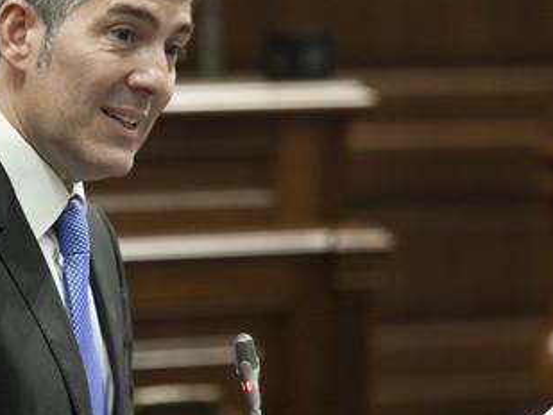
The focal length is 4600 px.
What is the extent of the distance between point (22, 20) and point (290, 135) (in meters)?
4.47

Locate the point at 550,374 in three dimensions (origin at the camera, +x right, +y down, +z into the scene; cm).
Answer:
(67, 41, 1127)

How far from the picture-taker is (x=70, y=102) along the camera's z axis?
5.30 metres

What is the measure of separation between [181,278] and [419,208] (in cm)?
481

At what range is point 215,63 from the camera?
10.6 meters

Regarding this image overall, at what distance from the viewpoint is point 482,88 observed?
46.9 feet

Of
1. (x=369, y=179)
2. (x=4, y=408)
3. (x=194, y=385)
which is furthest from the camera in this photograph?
(x=369, y=179)

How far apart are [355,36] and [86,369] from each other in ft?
28.0

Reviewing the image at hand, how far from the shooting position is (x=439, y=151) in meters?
14.2

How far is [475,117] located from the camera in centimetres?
1433

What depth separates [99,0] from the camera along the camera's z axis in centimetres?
525

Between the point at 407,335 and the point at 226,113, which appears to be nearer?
the point at 226,113

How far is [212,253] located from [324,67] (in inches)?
35.0

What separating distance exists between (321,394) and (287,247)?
14.1 inches

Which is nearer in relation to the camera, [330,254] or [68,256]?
[68,256]

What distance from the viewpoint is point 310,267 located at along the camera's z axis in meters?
9.68

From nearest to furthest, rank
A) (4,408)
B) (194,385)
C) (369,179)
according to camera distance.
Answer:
(4,408) < (194,385) < (369,179)

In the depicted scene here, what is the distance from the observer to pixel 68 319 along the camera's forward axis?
5.39m

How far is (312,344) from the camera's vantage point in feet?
31.9

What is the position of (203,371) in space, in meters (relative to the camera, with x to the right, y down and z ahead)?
(-0.15, 0.34, 9.47)

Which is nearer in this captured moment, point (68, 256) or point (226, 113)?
point (68, 256)

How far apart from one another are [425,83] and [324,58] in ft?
12.9

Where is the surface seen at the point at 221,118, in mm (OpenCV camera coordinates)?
(-116, -185, 9627)
